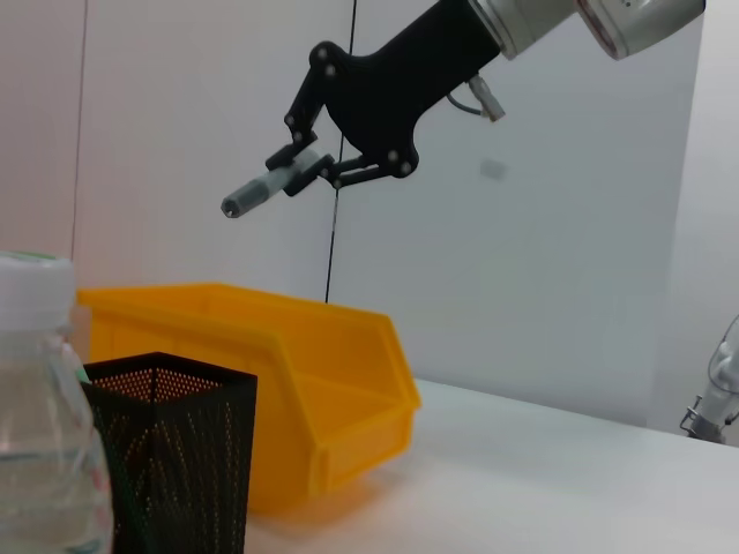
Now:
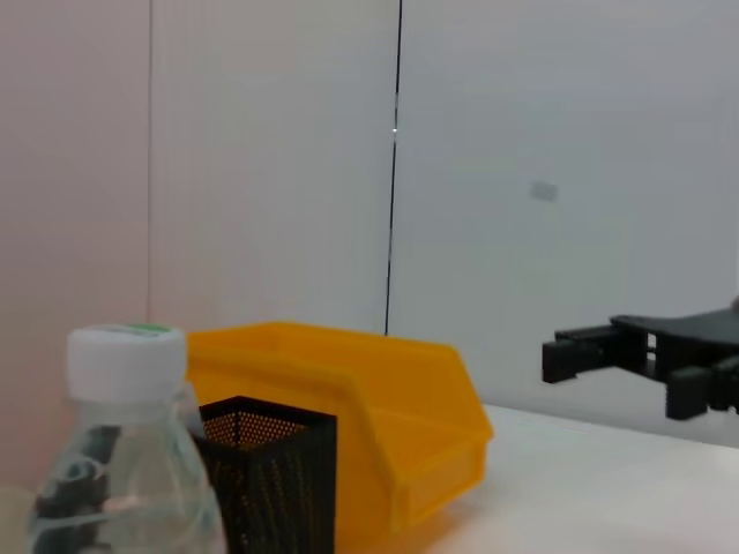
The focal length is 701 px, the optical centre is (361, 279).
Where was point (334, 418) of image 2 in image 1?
[254, 378]
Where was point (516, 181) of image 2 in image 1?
[464, 157]
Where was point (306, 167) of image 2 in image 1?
[250, 126]
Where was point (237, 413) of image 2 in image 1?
[154, 370]
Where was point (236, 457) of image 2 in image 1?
[142, 410]
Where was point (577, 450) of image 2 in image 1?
[505, 426]
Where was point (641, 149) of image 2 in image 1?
[587, 132]
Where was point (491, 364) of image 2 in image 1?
[428, 339]
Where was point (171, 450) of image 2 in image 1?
[51, 390]
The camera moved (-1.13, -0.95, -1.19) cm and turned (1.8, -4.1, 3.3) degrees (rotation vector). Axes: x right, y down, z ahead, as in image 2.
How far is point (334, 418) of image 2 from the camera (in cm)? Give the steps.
Match in image 1: (254, 378)
Lens distortion: small
Without the rotation = (254, 378) rotated by (-1.8, 4.1, -3.3) degrees = (311, 404)
Shift in x = 311 − 334 = -23 px
Pixels from centre = 311 − 361 = -50 px
Depth = (focal length × move right − pixels from centre × move ahead) / shift = (701 × (-1.13) − (-50) × (-1.19)) / (-23) = (-792.13 − 59.5) / (-23) = -851.63 / (-23) = 37.0 cm
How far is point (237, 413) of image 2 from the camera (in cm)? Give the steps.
Match in image 1: (154, 370)
Lens distortion: small
Without the rotation = (154, 370) rotated by (-1.8, 4.1, -3.3) degrees = (213, 401)
Shift in x = 213 − 237 = -24 px
Pixels from centre = 213 − 361 = -148 px
Depth = (focal length × move right − pixels from centre × move ahead) / shift = (701 × (-1.13) − (-148) × (-1.19)) / (-24) = (-792.13 − 176.12) / (-24) = -968.25 / (-24) = 40.3 cm
